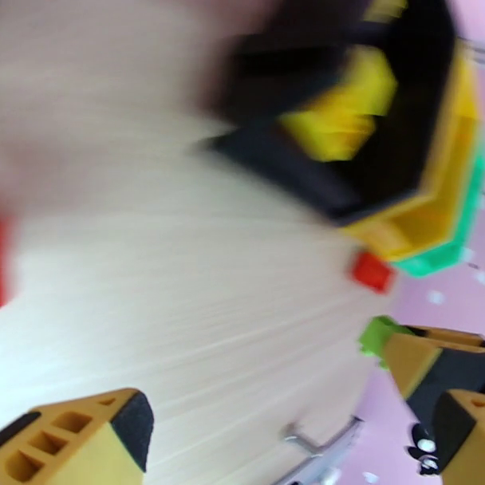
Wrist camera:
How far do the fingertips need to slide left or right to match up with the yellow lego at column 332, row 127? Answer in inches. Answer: 0.8in right.
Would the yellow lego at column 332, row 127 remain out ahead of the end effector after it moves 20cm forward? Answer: No.
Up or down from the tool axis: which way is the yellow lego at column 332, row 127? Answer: Up.
